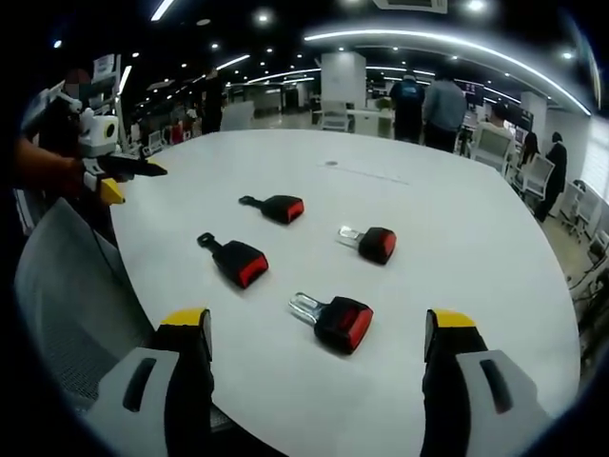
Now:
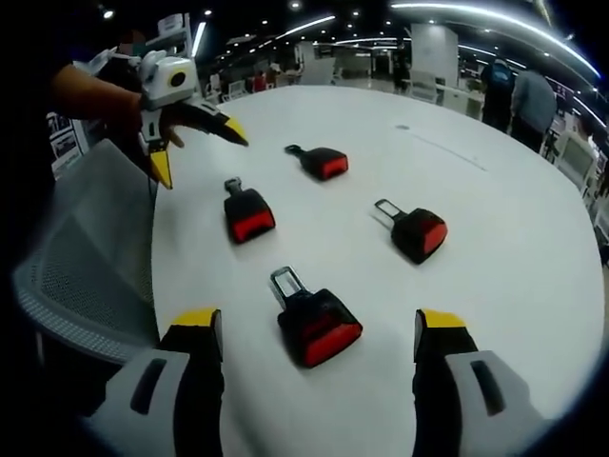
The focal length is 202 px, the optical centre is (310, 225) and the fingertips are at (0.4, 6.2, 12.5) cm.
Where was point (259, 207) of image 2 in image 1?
[252, 253]
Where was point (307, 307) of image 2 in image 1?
[333, 310]
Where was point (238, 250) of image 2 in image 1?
[245, 294]
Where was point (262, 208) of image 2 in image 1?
[255, 254]
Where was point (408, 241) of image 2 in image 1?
[372, 252]
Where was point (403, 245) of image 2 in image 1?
[370, 255]
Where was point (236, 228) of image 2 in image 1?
[241, 276]
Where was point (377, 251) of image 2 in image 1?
[351, 265]
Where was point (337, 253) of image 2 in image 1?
[325, 274]
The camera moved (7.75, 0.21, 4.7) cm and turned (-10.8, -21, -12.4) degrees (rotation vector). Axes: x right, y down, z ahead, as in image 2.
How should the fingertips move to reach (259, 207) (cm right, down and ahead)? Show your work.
Same point in image 1: (252, 253)
Lens distortion: small
Without the rotation = (252, 253) rotated by (10.8, 21, 12.4) degrees = (327, 210)
Shift in x = 327 - 259 = 68 px
Pixels from centre = 327 - 310 = 17 px
Depth = (focal length × move right - pixels from centre × move ahead) / shift = (202 × 7.75 - 17 × 4.7) / 68 = (1565.5 - 79.9) / 68 = 1485.6 / 68 = 21.8 cm
Right of the camera ≈ -5.7 cm
Down from the camera ≈ -2.0 cm
Offset = (right, down, depth) - fingertips = (-5.7, -2.0, 21.8) - (0.4, 6.2, 12.5) = (-6.1, -8.2, 9.3) cm
Would the fingertips close on that exact spot? no
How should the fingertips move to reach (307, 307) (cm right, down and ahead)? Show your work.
Same point in image 1: (333, 310)
Lens distortion: small
Without the rotation = (333, 310) rotated by (10.8, 21, 12.4) degrees = (394, 285)
Shift in x = 394 - 307 = 87 px
Pixels from centre = 394 - 310 = 84 px
Depth = (focal length × move right - pixels from centre × move ahead) / shift = (202 × 7.75 - 84 × 4.7) / 87 = (1565.5 - 394.8) / 87 = 1170.7 / 87 = 13.5 cm
Right of the camera ≈ -0.2 cm
Down from the camera ≈ 5.9 cm
Offset = (right, down, depth) - fingertips = (-0.2, 5.9, 13.5) - (0.4, 6.2, 12.5) = (-0.6, -0.3, 1.0) cm
Would the fingertips close on that exact spot? maybe
